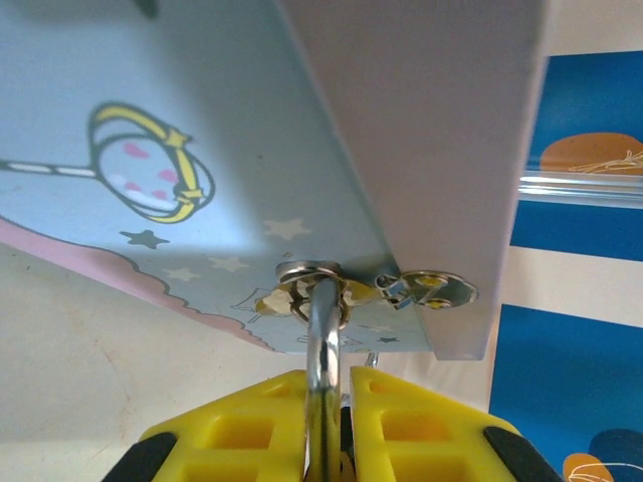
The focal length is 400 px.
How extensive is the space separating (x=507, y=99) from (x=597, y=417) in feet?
2.293

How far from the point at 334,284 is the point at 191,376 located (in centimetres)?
10.0

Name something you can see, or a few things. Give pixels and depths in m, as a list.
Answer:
- box [152,121]: 0.049 m

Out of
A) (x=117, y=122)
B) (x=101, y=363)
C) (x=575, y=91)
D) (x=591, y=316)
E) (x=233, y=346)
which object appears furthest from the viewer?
(x=591, y=316)

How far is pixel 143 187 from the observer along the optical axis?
0.061m

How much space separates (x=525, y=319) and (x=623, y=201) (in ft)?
0.895

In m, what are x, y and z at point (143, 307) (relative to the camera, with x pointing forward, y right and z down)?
(0.127, -0.058, 0.022)

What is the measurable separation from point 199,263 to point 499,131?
63 mm

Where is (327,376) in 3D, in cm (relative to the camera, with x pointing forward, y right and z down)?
(7.0, 0.1, 2.4)

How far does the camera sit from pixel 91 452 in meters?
0.115

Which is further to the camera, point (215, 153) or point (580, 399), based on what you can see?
point (580, 399)

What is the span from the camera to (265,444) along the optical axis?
6.6cm

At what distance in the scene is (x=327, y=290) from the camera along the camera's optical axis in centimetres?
7.7

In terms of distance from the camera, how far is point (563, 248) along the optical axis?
679 mm

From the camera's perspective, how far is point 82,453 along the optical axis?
4.41 inches

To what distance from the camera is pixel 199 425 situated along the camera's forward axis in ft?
0.216

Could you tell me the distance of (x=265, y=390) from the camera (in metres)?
0.079

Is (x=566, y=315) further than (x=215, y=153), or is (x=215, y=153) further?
(x=566, y=315)
